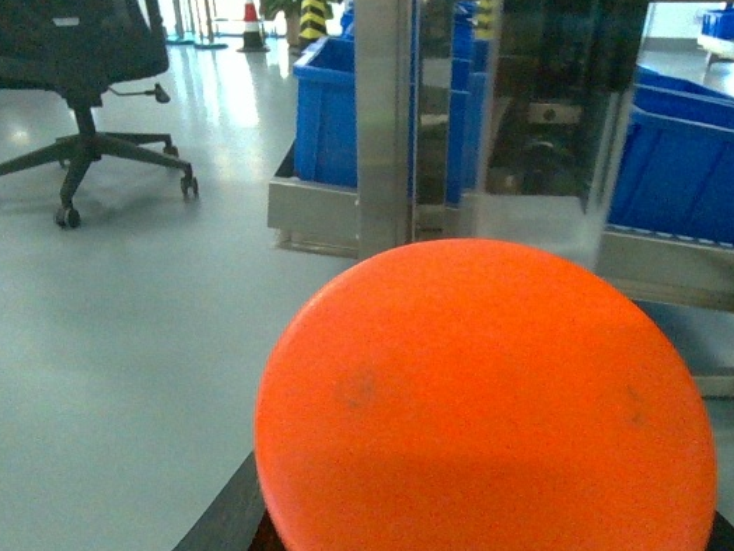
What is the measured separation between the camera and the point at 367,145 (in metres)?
0.702

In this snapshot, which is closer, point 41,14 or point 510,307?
point 510,307

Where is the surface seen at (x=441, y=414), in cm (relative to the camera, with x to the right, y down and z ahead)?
(0.8, 1.5, 6.0)

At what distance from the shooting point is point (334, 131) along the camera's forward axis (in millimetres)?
801

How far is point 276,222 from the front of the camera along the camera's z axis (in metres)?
0.831

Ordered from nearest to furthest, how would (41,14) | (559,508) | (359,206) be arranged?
(559,508), (359,206), (41,14)

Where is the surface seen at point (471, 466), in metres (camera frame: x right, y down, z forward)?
(0.011, 0.021, 0.060)

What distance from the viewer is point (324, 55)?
0.959 m

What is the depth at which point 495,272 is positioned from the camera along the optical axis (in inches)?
2.53

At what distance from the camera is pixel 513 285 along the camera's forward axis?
0.064 meters

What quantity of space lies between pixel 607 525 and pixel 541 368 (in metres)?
0.018

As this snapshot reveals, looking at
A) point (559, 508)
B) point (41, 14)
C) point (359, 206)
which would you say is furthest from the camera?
point (41, 14)

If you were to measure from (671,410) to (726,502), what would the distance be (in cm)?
90.7

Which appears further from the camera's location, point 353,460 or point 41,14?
point 41,14

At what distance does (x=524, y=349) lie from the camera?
6.2 centimetres

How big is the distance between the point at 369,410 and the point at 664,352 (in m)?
0.035

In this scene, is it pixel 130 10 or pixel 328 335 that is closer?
pixel 328 335

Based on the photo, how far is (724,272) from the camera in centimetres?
83.9

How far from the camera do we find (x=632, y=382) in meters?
0.061

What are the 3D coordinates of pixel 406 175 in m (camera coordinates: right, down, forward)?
(0.051, -0.128, 0.728)

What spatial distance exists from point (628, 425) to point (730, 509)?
90.3 cm
